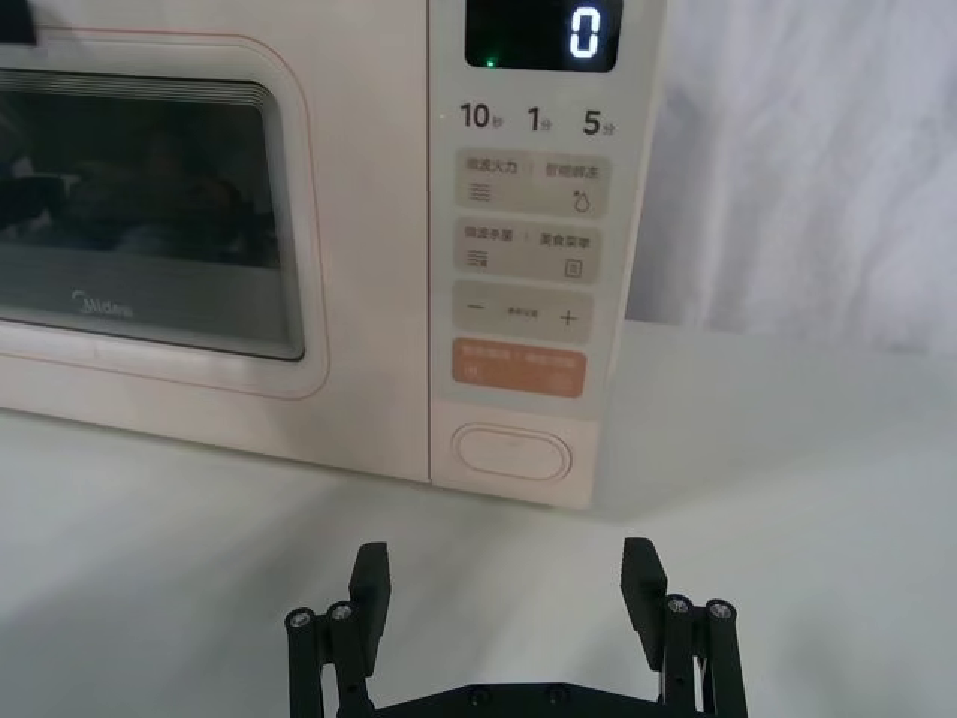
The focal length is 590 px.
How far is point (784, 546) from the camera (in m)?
0.291
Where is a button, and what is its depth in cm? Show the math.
Pixel: (489, 449)
Edge pixels: (454, 443), (570, 461)
Size in pixels = sqrt((570 - 454)**2 + (461 - 443)**2) = 117 px
Physical size ~ 5.6 cm
Depth = focal length * physical size / size in pixels = 590 * 5.6 / 117 = 28.2 cm
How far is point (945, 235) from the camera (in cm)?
50.9
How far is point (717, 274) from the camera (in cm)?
57.6
